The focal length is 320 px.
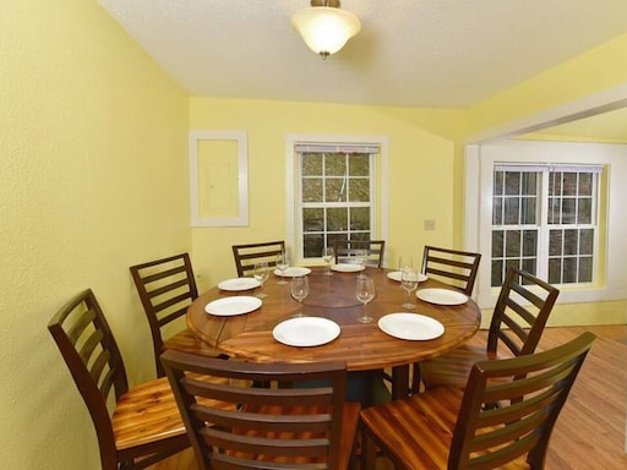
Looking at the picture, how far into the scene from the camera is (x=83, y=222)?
1.53 meters

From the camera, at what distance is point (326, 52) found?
1.48 meters

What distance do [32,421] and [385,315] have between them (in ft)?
4.55

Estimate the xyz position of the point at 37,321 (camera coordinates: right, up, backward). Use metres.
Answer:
(-1.01, -0.32, -1.25)

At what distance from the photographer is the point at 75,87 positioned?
148 centimetres

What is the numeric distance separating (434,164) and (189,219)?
252cm

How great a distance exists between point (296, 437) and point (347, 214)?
97.7 inches

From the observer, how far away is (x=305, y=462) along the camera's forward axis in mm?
991

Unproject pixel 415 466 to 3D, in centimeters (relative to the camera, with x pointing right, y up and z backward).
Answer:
(32, -73, -99)

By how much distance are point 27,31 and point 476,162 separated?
338cm

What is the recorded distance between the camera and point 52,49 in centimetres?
134

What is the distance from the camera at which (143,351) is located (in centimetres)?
219

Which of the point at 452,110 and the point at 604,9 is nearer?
the point at 604,9

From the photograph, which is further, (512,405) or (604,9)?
(604,9)

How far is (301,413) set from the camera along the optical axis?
1.24 meters

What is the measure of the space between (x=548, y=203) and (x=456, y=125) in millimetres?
1364

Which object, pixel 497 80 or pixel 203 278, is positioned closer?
pixel 497 80

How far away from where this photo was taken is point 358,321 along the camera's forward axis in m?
1.43

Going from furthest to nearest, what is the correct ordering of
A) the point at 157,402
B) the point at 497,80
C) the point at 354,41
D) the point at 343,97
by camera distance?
1. the point at 343,97
2. the point at 497,80
3. the point at 354,41
4. the point at 157,402

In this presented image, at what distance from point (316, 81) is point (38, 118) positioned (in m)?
1.86

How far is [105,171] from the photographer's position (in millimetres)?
1723

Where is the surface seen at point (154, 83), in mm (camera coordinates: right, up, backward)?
(-1098, 1058, -2333)

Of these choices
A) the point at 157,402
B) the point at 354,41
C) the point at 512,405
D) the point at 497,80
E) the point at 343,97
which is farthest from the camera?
the point at 343,97
